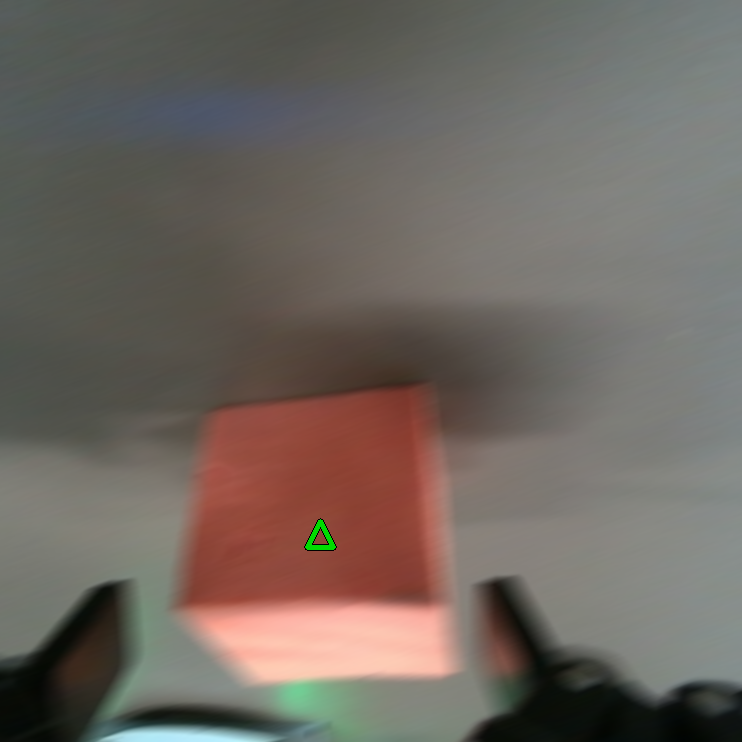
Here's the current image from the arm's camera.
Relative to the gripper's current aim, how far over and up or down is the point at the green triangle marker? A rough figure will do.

right by 0in, up by 1in

